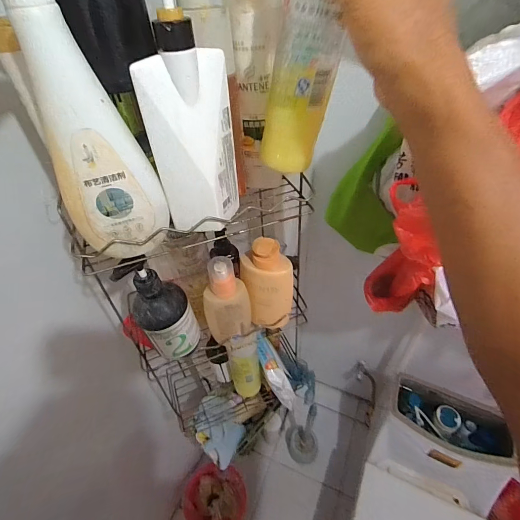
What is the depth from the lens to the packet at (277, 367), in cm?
63.3
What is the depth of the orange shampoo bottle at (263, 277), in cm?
46.9
